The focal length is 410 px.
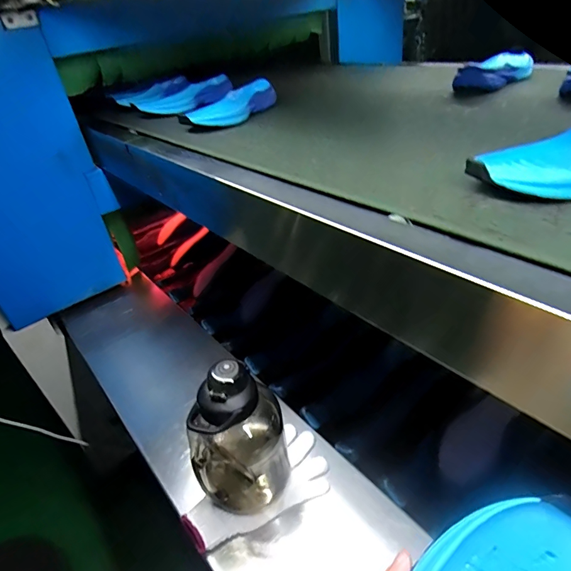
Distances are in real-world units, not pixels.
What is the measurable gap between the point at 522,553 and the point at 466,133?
1.649 ft

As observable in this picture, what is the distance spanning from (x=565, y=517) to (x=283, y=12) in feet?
4.07

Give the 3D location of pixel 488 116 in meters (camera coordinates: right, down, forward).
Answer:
(0.308, -0.257, 0.616)

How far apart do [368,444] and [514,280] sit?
48.5cm

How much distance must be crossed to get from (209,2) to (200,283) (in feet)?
2.14

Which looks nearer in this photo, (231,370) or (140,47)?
(231,370)

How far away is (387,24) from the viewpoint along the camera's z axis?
4.038 feet

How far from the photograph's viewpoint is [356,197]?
1.479ft

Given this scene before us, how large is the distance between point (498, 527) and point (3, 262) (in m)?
1.08

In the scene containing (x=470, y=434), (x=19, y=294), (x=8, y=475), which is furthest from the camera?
(x=8, y=475)

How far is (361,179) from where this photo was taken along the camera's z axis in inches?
19.33

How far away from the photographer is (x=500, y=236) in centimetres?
33.0

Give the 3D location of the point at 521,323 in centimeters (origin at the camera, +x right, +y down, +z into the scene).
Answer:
(32.3, 5.2, 55.6)

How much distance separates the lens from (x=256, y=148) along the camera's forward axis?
2.097 ft

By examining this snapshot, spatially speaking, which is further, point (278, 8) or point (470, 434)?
point (278, 8)

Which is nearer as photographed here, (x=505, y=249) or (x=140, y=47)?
(x=505, y=249)

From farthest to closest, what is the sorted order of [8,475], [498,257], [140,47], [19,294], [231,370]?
[8,475], [19,294], [140,47], [231,370], [498,257]

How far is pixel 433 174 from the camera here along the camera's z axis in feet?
1.52

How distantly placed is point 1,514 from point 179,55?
4.548 ft

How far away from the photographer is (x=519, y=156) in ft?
1.39

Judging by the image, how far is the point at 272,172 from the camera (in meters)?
0.52

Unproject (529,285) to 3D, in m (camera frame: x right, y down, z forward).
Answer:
(0.167, 0.000, 0.278)

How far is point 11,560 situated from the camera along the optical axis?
1.22 meters
